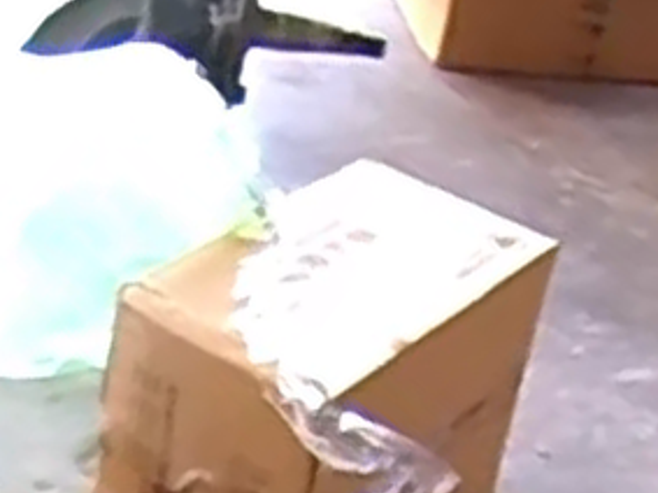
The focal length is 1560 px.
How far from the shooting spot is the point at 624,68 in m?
1.62

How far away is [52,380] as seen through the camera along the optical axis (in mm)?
1067

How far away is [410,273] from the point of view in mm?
891

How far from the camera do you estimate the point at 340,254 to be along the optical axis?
0.89 metres

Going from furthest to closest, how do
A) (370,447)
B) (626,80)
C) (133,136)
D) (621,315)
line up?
1. (626,80)
2. (621,315)
3. (133,136)
4. (370,447)

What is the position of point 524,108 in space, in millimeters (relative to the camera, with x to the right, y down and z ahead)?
(193, -137, 1563)

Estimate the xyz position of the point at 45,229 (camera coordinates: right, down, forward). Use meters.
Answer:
(-0.197, -0.012, 1.074)

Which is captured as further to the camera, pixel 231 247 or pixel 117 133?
pixel 117 133

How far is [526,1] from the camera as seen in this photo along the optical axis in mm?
1560

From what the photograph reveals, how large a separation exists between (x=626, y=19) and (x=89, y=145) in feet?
2.31

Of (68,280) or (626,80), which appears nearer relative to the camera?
(68,280)

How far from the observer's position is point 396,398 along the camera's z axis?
0.92m

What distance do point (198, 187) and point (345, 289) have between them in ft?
0.63

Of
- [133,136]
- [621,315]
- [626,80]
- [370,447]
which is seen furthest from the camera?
[626,80]

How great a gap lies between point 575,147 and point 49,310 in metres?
0.62

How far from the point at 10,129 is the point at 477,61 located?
68.6 centimetres

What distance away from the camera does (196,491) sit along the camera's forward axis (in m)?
0.83

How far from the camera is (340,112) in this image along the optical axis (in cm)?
152.2

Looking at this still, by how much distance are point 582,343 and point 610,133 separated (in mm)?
395

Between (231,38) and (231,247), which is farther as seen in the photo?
(231,38)

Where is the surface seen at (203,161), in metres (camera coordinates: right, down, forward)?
(-0.081, -0.055, 1.005)

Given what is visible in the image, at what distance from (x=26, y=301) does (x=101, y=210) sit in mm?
90

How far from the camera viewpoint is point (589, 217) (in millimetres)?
1390
